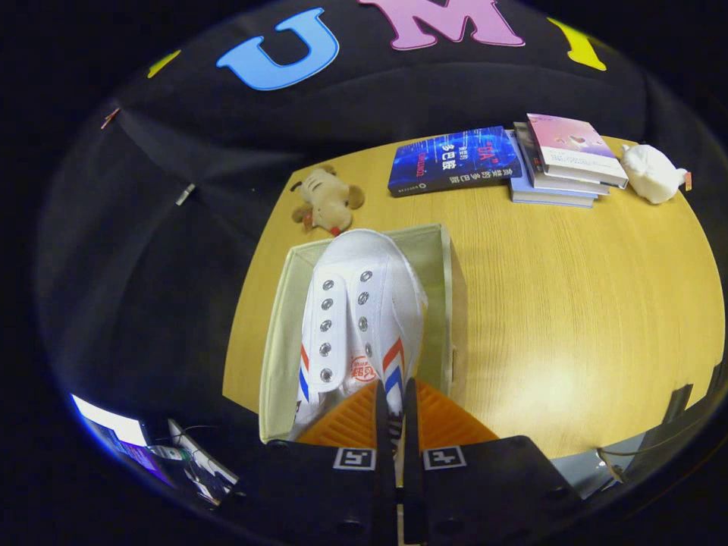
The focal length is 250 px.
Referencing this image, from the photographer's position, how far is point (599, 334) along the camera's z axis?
0.22 meters

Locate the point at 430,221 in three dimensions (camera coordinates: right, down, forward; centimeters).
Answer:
(12.0, -11.1, 43.9)

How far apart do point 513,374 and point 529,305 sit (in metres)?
0.12

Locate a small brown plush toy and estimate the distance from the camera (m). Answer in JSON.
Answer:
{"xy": [326, 202], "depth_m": 0.508}

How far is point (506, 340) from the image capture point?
29.0 centimetres

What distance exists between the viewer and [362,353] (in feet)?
0.48

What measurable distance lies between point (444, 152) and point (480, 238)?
23.2 cm

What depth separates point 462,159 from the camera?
40.5 centimetres

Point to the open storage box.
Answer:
(437, 303)

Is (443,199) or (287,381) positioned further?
(443,199)

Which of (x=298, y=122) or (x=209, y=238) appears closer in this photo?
(x=298, y=122)

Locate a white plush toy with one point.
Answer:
(651, 173)

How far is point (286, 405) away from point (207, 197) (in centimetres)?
99.4

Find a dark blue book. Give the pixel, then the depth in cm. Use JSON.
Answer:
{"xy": [453, 161], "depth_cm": 41.4}

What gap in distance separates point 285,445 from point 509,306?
0.34m

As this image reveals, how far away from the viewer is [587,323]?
9.29 inches

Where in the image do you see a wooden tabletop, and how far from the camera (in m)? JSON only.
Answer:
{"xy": [589, 318], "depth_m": 0.237}

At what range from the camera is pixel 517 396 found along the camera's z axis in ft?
0.81

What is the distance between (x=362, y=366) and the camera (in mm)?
141

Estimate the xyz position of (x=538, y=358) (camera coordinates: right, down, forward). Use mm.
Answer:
(231, 132, 255)

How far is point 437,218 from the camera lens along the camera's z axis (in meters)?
0.43

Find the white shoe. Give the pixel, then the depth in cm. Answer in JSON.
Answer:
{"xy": [362, 318], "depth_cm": 15.3}

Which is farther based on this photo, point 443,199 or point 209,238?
point 209,238
